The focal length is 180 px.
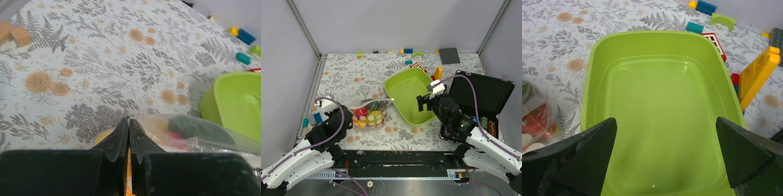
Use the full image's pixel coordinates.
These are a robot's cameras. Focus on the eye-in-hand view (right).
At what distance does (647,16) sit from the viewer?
1.790 feet

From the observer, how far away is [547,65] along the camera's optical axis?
443 mm

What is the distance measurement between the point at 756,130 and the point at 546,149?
416 mm

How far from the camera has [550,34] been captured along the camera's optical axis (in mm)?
490

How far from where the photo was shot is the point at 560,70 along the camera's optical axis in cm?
43.7

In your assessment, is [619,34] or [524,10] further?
[524,10]

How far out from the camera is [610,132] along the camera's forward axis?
5.38 inches

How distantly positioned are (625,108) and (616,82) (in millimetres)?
70

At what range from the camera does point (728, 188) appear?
295mm

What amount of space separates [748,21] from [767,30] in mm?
69

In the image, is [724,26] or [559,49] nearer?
[559,49]

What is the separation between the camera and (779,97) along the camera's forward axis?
427 mm

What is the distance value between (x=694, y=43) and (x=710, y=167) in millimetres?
280

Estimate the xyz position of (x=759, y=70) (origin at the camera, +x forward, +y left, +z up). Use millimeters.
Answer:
(287, -183, 47)

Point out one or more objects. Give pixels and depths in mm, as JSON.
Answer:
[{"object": "lime-green tray", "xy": [590, 82], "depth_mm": 334}]

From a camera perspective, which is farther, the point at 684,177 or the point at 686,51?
the point at 686,51

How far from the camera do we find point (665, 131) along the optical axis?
373 millimetres

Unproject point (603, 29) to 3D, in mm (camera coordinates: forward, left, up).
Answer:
(508, 138, 190)
